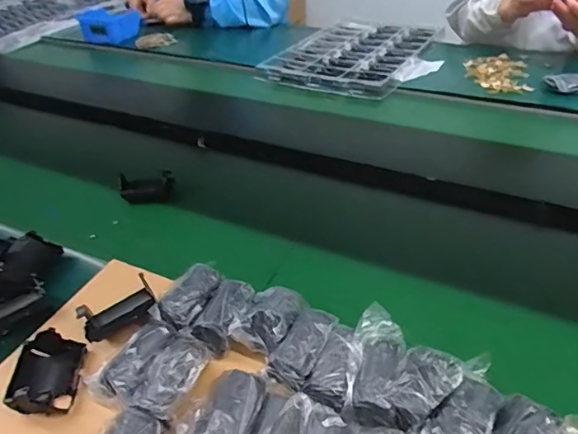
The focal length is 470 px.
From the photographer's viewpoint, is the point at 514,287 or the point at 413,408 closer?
the point at 413,408

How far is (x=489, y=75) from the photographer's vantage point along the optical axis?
1011mm

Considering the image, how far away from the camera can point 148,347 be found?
430 mm

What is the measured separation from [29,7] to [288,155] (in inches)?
48.34

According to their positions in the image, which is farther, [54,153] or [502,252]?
[54,153]

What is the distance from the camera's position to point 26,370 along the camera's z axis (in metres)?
0.473

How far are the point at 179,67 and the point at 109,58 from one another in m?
0.240

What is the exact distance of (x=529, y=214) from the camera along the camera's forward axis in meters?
0.661

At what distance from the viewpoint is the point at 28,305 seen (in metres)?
0.509

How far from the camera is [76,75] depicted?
1243mm

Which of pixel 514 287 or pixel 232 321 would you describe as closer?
pixel 232 321

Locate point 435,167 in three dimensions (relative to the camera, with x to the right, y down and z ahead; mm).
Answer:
(322, -109, 1023)

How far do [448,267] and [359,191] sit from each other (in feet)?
0.597

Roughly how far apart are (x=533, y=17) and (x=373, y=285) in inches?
39.49

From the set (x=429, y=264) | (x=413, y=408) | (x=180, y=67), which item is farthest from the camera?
(x=180, y=67)

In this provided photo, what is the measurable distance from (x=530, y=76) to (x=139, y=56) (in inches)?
37.00

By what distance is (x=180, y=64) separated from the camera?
1.172 meters

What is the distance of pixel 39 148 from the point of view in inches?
42.83

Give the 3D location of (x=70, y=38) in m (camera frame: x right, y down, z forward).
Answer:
(-0.607, -0.498, 1.346)

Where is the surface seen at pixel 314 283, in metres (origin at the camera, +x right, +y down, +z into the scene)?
(0.032, 0.080, 0.572)

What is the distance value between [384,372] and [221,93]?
31.98 inches

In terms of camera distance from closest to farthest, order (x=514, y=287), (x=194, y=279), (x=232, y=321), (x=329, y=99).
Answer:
(x=232, y=321) → (x=194, y=279) → (x=514, y=287) → (x=329, y=99)

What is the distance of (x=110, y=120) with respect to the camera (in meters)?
0.969
